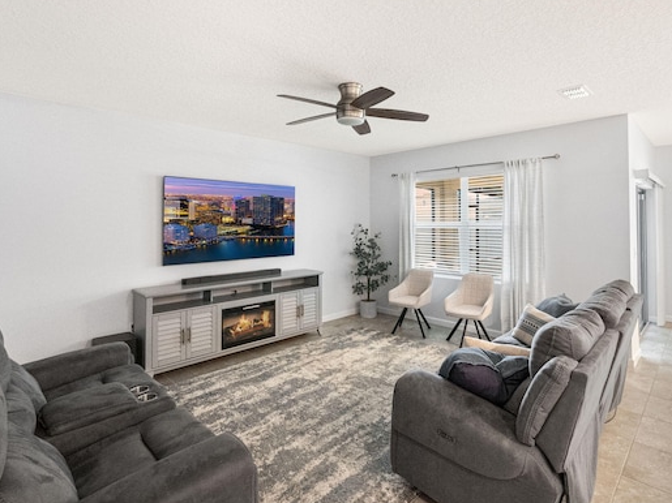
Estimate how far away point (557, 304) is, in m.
3.15
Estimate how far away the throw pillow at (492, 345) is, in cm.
222.6
